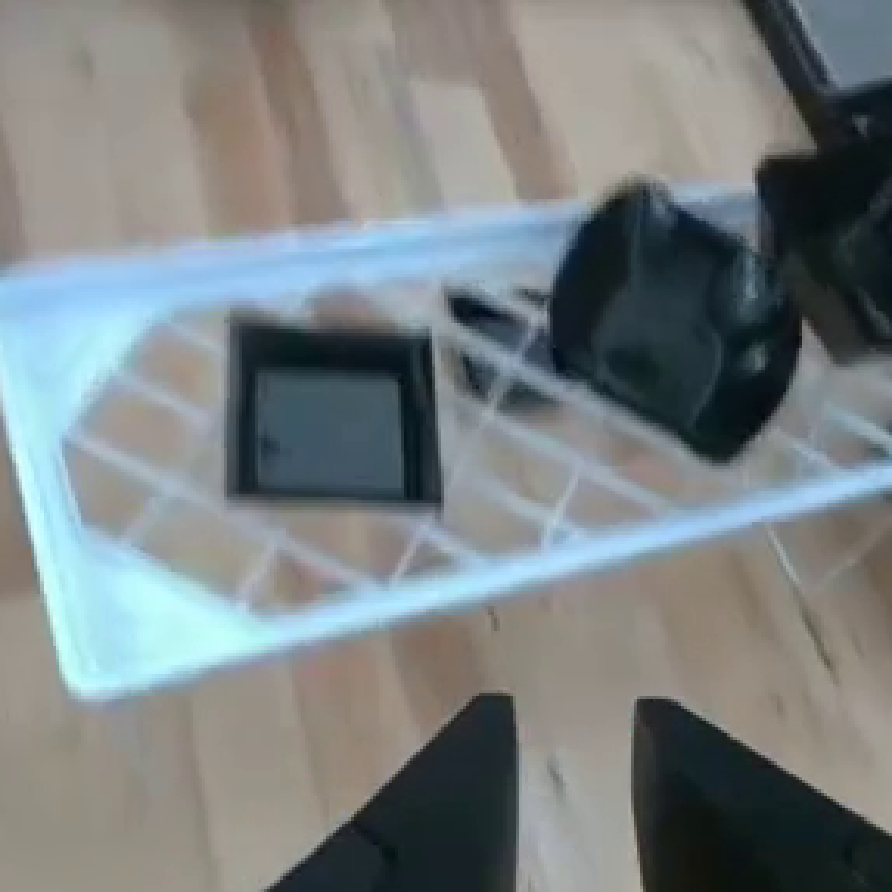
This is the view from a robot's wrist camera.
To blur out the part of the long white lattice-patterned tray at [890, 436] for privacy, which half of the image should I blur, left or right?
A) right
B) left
A
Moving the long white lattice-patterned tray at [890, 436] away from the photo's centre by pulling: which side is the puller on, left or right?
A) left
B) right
B
